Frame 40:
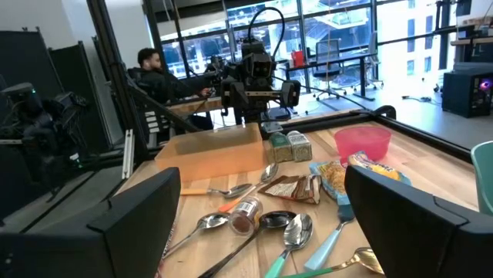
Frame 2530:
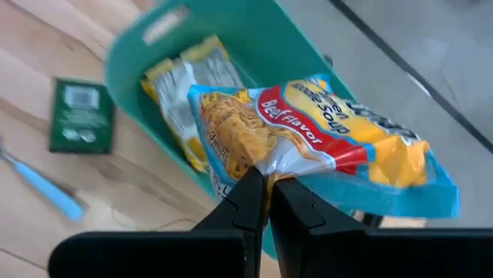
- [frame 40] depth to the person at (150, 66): 205 cm
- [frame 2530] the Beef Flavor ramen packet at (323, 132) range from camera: 11 cm
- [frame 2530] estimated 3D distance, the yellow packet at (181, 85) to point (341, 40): 151 cm
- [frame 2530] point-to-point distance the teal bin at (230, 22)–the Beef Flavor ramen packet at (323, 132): 25 cm
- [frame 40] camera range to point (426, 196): 8 cm
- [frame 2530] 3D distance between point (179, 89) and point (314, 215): 26 cm
